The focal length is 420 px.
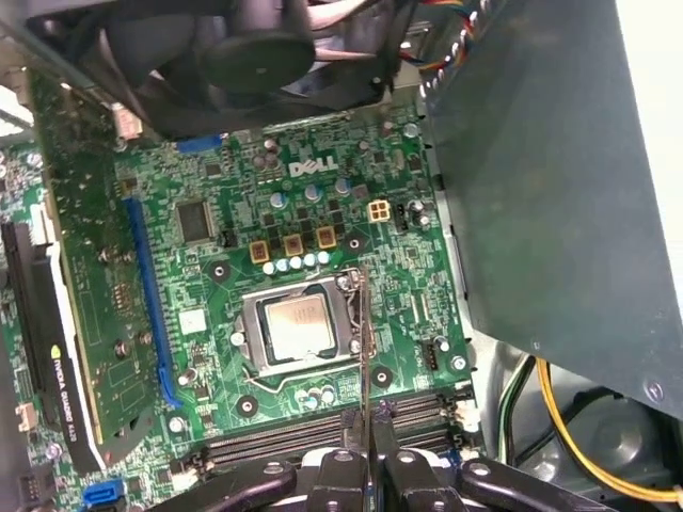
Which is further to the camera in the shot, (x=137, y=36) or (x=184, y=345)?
(x=184, y=345)

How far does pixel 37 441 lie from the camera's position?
0.733 ft

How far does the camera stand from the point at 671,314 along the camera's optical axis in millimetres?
98

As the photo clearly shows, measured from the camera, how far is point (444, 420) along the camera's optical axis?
9.05 inches

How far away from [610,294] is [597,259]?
11 mm

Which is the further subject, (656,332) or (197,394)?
(197,394)

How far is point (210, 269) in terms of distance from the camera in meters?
0.230

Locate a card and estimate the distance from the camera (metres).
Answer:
(75, 321), 0.157 metres

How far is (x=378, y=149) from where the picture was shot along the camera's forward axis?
0.236m

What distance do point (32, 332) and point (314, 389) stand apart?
14.9cm

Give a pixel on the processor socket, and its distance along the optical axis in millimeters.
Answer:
[300, 330], 226 millimeters

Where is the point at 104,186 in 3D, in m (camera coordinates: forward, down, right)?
(0.197, -0.036, -0.111)

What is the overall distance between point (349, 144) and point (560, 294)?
0.138 metres

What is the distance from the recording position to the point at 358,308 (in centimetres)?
23.1

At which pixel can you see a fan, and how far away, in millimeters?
(257, 48), 124 millimeters

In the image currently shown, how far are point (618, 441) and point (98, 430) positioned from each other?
0.278m

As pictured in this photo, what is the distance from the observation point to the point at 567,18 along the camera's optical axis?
0.113 metres

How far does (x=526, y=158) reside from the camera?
149 mm

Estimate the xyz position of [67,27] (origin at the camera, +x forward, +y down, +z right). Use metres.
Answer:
(0.093, -0.053, -0.061)

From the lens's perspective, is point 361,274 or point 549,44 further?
point 361,274
